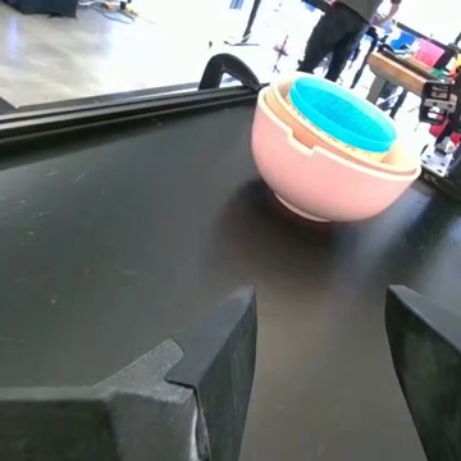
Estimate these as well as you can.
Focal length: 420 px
[INFO] the pink bowl located at (x=332, y=190) from gripper fingertips: 28.3 centimetres
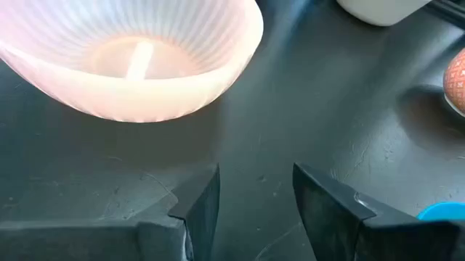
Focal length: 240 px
[INFO] the pink bowl located at (x=136, y=60) from gripper fingertips: 15.5 centimetres
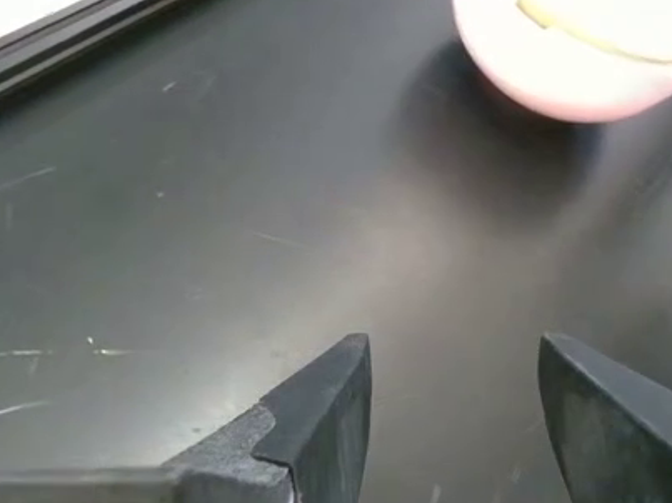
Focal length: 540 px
[INFO] the pink bowl located at (x=579, y=84) from gripper fingertips: 25.8 centimetres
